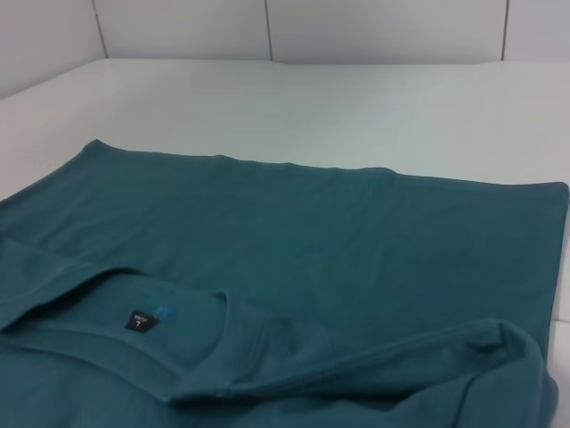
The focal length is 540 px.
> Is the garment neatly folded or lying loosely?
It is lying loosely, with part of it bunched up and creased.
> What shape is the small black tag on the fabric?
Roughly rectangular
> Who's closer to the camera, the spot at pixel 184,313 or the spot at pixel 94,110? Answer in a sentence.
Weighing the spot at pixel 184,313 against the spot at pixel 94,110 for camera distance, the nearer is the spot at pixel 184,313.
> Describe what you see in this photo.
A dark teal garment lies on a plain white surface, with its lower part spread out and the neckline area rumpled near the camera. A small black tag shows inside the neck. Pale panels with dark vertical seams are visible in the background.
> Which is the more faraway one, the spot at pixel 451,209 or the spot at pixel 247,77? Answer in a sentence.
Comparing the spot at pixel 451,209 with the spot at pixel 247,77, the object at greater depth is the spot at pixel 247,77.
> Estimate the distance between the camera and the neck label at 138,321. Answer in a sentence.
In camera coordinates, the neck label at 138,321 has a depth of 13.7 in.
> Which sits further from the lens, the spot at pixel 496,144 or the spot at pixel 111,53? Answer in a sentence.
Of the spot at pixel 111,53 and the spot at pixel 496,144, the more remote from the camera is the spot at pixel 111,53.
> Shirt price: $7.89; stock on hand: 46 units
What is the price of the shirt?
The shirt costs $7.89.
